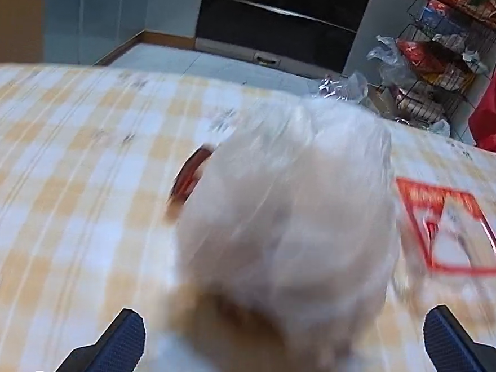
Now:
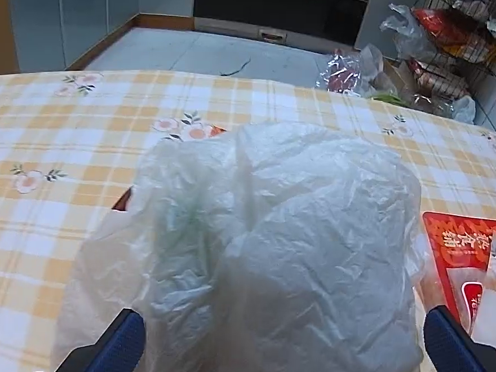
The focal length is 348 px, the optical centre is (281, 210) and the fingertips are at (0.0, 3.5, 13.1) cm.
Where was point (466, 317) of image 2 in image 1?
[426, 240]
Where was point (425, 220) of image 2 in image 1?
[396, 181]
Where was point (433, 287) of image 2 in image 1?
[403, 223]
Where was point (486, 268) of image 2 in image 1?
[441, 217]
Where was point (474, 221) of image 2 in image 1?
[432, 187]
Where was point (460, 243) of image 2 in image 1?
[421, 196]
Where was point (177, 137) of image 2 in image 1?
[221, 125]
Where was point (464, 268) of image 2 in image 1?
[424, 210]
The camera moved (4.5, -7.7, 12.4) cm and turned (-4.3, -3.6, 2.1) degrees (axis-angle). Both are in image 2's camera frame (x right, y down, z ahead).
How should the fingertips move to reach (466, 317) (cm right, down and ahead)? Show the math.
In image 1: (426, 240)
Lens distortion: too large to triangulate
Estimated depth ≈ 20.5 cm
Right of the camera ≈ 12.6 cm
Down from the camera ≈ 7.3 cm
Offset = (right, down, depth) - fingertips = (12.6, 7.3, 20.5) - (0.0, 3.5, 13.1) = (12.6, 3.8, 7.4) cm
Is that point where the fingertips would close? no
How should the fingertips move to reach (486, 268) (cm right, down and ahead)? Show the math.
In image 1: (441, 217)
Lens distortion: too large to triangulate
Estimated depth ≈ 23.7 cm
Right of the camera ≈ 16.2 cm
Down from the camera ≈ 4.6 cm
Offset = (right, down, depth) - fingertips = (16.2, 4.6, 23.7) - (0.0, 3.5, 13.1) = (16.2, 1.1, 10.6) cm
Is that point where the fingertips would close? no
